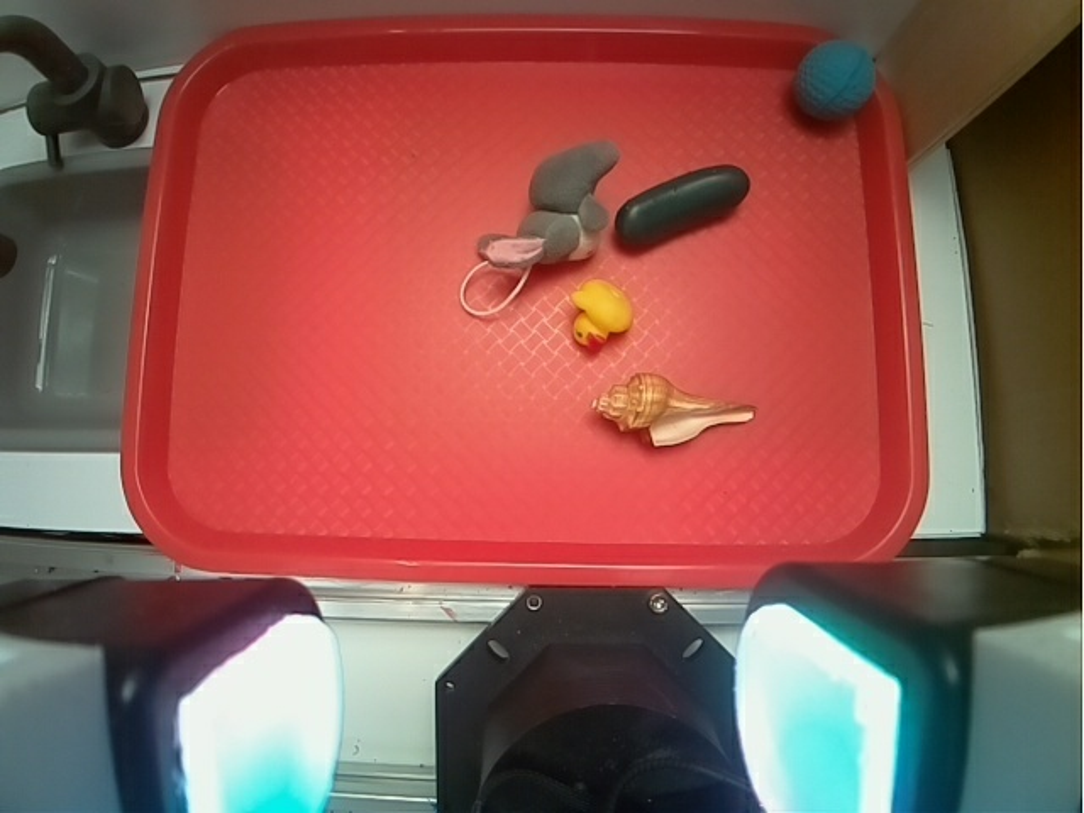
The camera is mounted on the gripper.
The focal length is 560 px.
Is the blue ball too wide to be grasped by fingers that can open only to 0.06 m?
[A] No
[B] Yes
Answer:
[A]
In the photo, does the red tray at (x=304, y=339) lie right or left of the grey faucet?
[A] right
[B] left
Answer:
[A]
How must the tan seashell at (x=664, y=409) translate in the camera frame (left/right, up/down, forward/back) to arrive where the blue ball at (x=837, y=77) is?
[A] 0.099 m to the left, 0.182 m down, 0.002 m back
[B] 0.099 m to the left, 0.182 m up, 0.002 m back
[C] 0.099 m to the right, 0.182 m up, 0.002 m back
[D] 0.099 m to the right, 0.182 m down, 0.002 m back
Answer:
[C]
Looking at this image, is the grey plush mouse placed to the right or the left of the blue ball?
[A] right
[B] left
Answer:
[B]
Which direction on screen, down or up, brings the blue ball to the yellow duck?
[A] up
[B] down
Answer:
[B]
